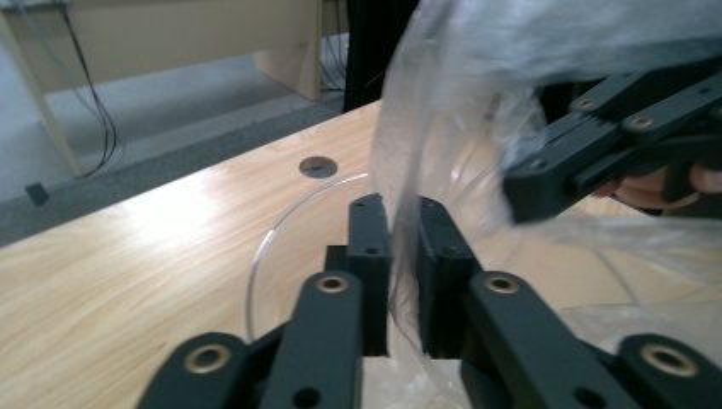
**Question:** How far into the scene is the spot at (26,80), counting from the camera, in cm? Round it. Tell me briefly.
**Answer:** 115 centimetres.

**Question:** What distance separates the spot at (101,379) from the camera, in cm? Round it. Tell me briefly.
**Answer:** Approximately 26 centimetres.

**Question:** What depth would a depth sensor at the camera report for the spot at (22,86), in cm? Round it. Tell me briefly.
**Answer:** I'd estimate 118 centimetres.

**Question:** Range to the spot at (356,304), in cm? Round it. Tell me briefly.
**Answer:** That's 6 centimetres.

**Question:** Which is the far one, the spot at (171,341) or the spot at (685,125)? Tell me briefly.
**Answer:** The spot at (171,341), by depth.

